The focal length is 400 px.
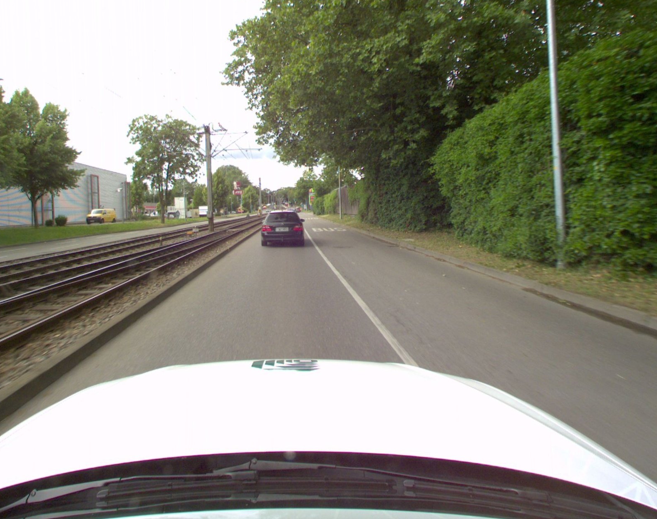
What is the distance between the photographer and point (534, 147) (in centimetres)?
919

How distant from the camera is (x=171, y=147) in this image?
50.6 metres

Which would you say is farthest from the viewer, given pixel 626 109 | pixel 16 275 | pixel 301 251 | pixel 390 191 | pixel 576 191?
pixel 390 191

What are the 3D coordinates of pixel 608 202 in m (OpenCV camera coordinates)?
(4.67, -1.00, 7.41)

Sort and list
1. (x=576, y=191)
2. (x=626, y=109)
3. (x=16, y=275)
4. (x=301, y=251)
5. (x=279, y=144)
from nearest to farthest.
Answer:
(x=626, y=109) < (x=576, y=191) < (x=16, y=275) < (x=301, y=251) < (x=279, y=144)

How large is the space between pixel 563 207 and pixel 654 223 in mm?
1657

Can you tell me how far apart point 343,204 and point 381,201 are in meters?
23.5

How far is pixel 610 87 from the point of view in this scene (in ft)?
23.5

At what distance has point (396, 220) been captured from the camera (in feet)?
69.5

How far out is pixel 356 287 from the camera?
26.3ft

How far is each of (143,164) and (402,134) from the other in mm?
45323

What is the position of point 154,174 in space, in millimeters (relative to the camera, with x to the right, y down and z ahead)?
(-22498, -10655, 48594)

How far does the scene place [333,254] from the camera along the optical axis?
13573 mm

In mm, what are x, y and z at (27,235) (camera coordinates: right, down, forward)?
(-24252, -1807, 29666)

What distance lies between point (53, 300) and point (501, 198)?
9569 mm

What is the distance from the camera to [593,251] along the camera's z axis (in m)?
7.94

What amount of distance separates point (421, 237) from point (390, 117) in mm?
5826

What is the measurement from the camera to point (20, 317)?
5.69 metres

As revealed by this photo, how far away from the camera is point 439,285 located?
27.1ft

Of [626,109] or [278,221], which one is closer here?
[626,109]

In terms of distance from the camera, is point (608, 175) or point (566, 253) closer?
point (608, 175)

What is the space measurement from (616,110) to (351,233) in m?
17.5

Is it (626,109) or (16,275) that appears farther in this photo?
(16,275)
